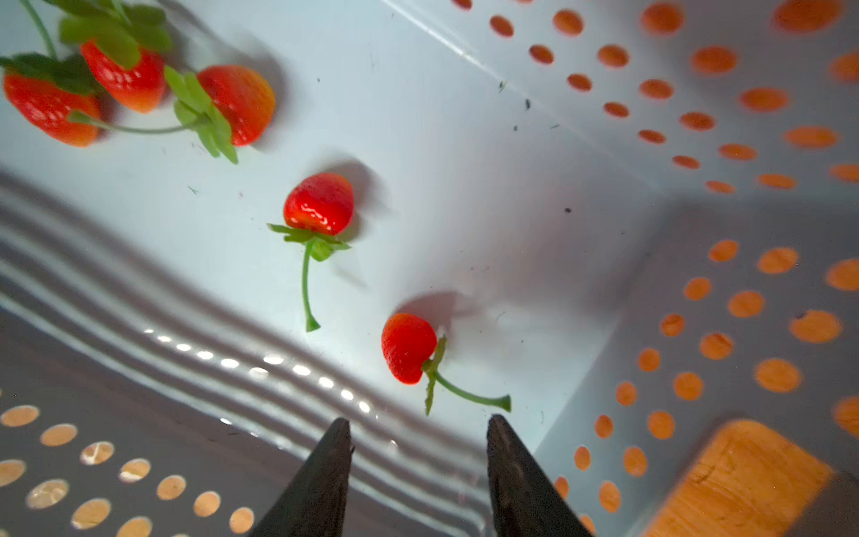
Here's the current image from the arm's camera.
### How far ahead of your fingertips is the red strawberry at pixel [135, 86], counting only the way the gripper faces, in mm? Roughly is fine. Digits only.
54

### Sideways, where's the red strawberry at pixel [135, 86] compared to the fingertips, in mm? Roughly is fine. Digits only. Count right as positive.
-99

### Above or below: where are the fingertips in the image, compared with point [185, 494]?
above

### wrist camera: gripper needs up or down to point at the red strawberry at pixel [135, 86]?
up

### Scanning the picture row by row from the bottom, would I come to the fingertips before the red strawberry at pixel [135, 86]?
yes

